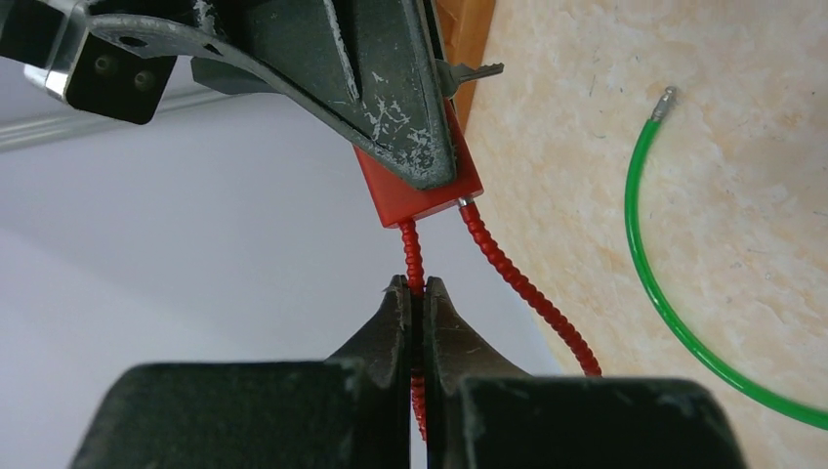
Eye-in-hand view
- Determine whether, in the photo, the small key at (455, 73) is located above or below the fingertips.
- above
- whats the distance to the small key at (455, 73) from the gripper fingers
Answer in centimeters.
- 7.3 cm
